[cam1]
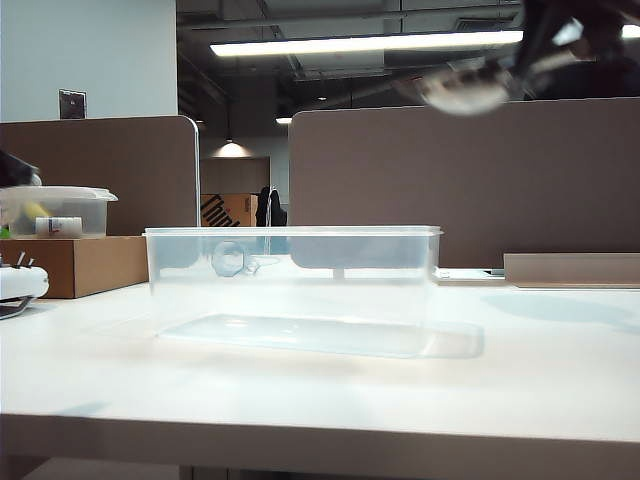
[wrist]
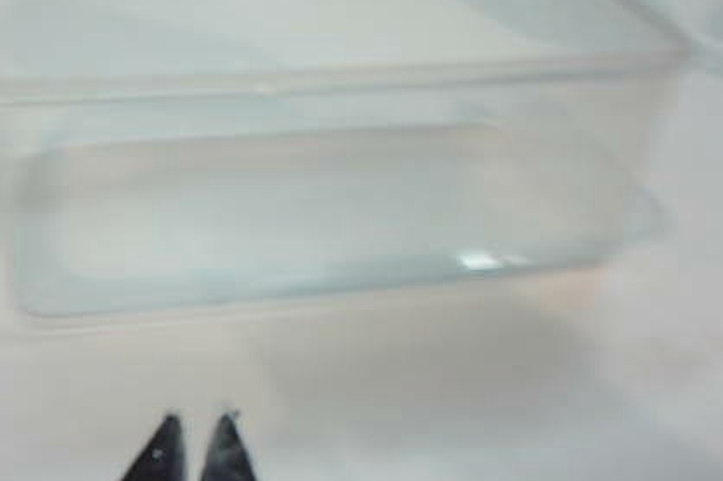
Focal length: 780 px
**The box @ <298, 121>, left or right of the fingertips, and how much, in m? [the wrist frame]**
right by 0.018

